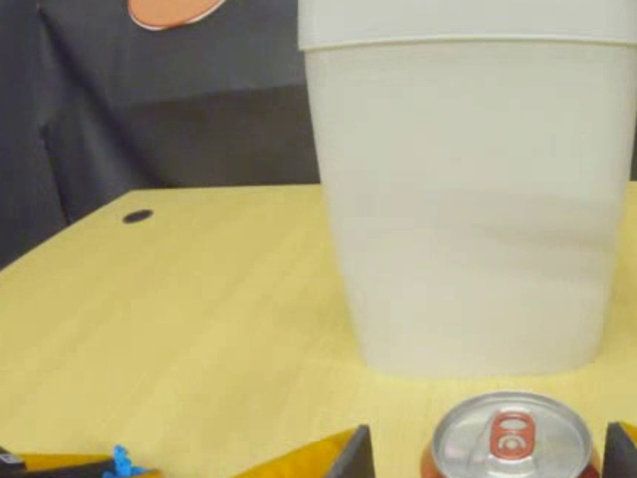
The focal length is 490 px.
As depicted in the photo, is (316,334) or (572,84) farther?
(316,334)

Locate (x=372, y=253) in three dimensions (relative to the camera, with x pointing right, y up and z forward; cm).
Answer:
(3.2, -1.0, 28.3)

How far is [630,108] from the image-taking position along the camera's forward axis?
0.204 meters

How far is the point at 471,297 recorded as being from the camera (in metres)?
0.278

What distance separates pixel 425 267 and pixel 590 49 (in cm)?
17.0

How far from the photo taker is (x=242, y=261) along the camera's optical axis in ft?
1.771

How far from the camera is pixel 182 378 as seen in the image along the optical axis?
1.161 ft

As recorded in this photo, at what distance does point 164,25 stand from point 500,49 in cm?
78.8

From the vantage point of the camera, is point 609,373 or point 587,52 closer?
point 587,52

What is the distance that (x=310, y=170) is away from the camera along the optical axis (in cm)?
79.5

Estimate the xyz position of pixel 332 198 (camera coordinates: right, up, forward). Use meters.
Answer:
(0.008, 0.027, 0.277)

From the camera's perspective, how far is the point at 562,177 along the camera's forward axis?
227 millimetres

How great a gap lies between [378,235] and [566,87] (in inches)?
5.59

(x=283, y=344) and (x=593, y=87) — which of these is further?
(x=283, y=344)

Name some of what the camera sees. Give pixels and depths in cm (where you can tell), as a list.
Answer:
- bin (471, 173): 24.0 cm
- blue paper (121, 459)

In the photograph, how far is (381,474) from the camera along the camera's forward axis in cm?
24.2

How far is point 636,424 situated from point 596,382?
0.050 m

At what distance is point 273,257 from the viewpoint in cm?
53.7
